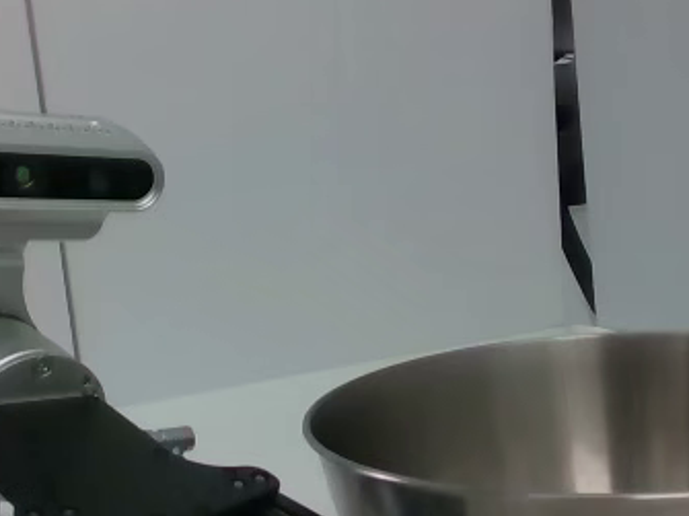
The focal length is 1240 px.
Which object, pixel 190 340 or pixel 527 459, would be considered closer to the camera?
pixel 527 459

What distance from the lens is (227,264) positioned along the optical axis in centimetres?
93.5

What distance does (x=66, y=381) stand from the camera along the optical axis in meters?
0.47

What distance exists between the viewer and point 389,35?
3.177ft

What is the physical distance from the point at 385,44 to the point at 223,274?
217mm

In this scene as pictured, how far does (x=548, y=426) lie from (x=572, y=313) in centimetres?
51.5

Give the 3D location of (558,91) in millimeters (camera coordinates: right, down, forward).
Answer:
(178, -138, 1051)

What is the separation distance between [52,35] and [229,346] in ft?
0.85

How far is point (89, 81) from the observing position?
2.889ft

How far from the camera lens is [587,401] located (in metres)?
0.56

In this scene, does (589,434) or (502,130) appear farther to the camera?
(502,130)

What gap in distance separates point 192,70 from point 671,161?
0.36 metres

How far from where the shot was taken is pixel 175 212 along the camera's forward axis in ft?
3.00

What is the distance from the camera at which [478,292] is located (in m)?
1.02

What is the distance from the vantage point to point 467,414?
555 mm

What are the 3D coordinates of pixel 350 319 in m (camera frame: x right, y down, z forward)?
(0.005, 0.049, 0.980)

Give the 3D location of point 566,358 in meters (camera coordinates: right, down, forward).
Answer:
(0.101, 0.046, 0.565)

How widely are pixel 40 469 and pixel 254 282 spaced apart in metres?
0.54

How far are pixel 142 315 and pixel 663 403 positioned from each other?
0.47m

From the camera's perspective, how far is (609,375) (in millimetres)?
560
